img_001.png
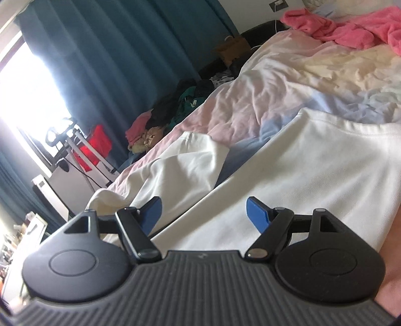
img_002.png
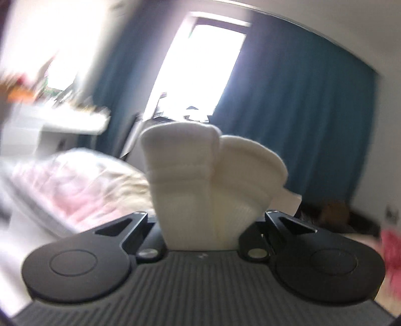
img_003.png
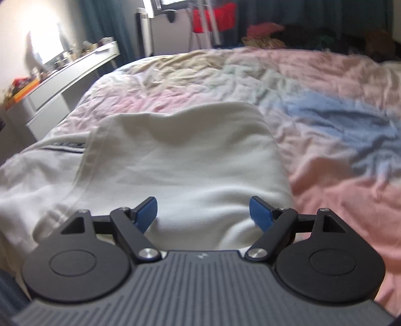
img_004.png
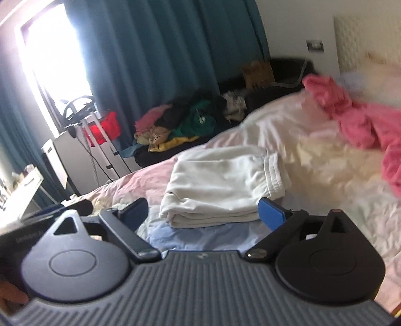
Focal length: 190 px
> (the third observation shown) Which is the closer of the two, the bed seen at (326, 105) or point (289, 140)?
It looks like point (289, 140) is nearer.
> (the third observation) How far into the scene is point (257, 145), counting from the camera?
239 mm, roughly.
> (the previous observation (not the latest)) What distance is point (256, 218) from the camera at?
About 121 mm.
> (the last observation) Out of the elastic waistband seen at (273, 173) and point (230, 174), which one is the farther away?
Point (230, 174) is deeper.
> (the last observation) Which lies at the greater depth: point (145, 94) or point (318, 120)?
I think point (145, 94).
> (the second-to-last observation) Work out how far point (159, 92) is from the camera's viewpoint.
Maybe 482 mm.
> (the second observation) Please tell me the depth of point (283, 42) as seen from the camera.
1634 mm from the camera.
